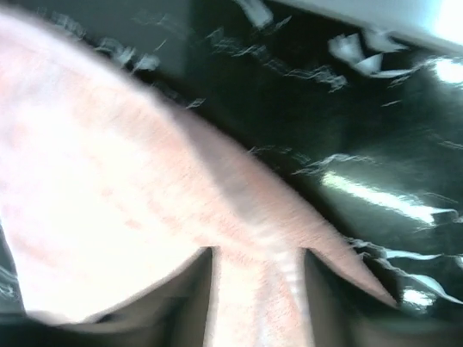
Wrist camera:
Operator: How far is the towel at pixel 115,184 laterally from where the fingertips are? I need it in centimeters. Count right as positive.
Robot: -10.2
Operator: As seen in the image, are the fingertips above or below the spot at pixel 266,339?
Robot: above
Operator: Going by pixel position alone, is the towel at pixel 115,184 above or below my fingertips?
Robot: above
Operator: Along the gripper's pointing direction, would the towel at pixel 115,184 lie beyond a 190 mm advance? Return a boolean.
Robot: false
